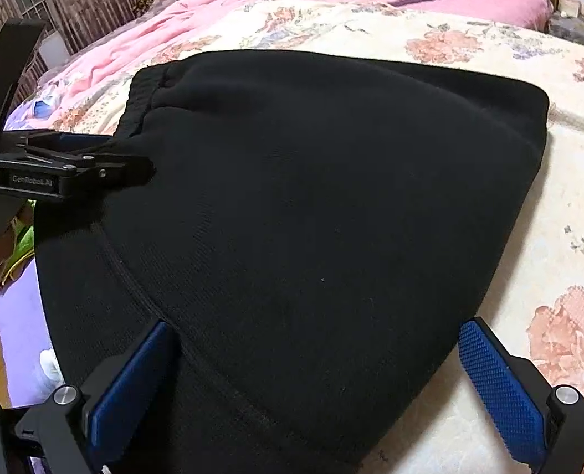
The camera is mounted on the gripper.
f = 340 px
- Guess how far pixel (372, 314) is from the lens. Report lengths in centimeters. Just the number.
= 11.0
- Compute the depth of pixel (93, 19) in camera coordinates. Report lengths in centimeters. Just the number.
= 292.6
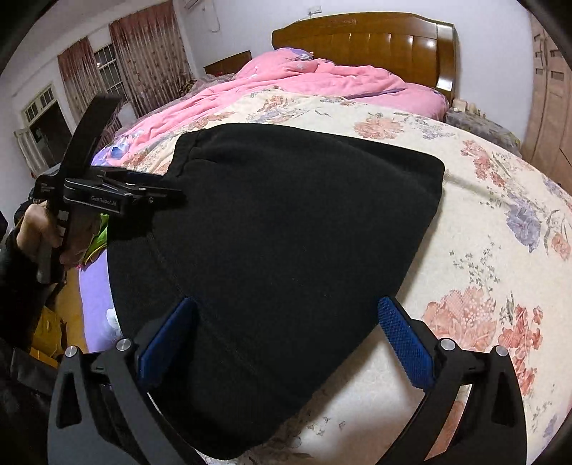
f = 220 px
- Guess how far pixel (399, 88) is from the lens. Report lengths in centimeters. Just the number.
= 89.7
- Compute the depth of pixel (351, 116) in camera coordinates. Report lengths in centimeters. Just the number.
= 37.2
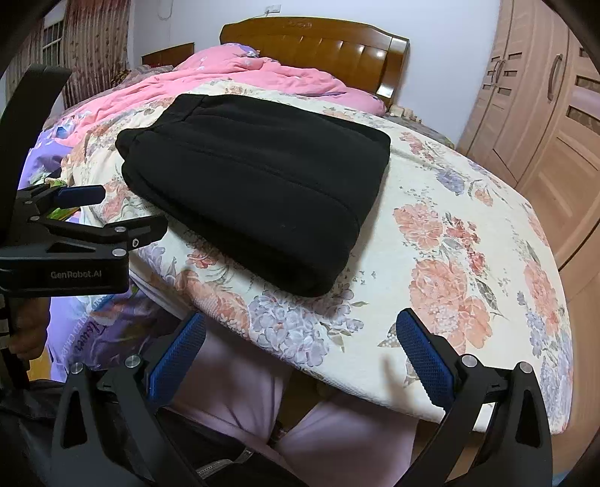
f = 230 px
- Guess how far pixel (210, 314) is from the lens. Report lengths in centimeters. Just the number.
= 15.6
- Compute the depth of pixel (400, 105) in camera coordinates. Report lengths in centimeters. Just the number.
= 146.1
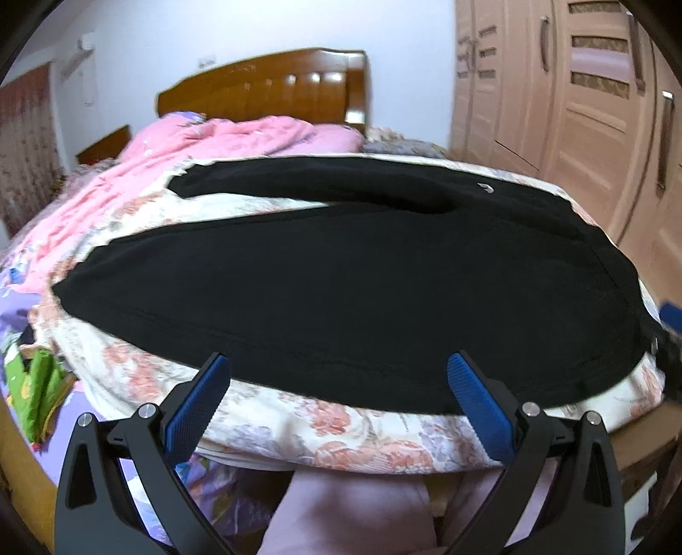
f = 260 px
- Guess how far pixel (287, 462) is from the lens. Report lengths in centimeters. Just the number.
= 14.1
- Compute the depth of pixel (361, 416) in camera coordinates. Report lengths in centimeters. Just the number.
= 15.7
